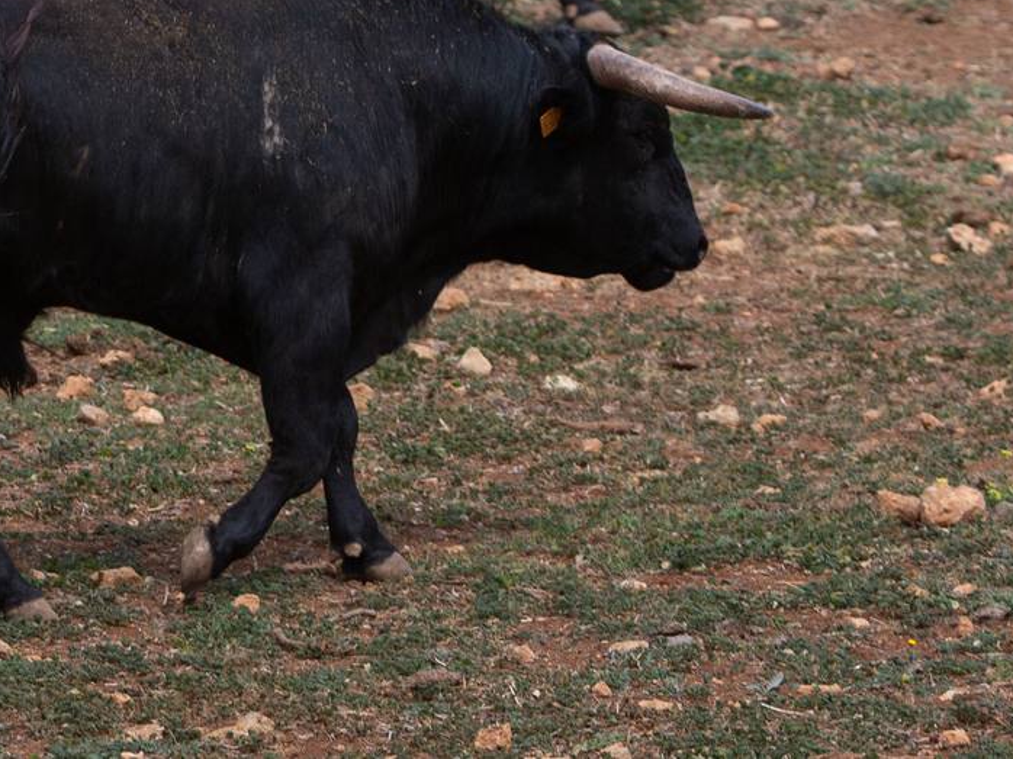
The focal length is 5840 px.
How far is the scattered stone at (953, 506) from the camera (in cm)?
1393.0
